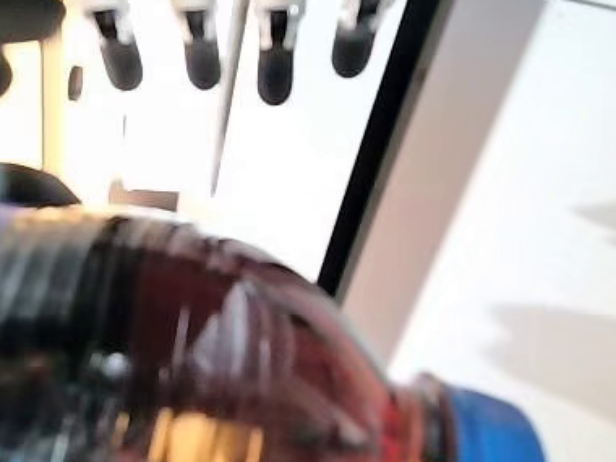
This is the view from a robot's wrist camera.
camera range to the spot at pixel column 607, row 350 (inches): 15.1
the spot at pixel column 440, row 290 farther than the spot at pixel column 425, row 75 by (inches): 2.8
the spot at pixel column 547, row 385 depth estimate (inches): 15.6
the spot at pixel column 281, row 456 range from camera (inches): 3.9
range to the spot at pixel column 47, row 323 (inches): 3.8
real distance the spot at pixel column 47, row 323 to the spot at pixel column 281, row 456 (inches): 2.0
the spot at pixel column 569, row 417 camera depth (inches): 16.3
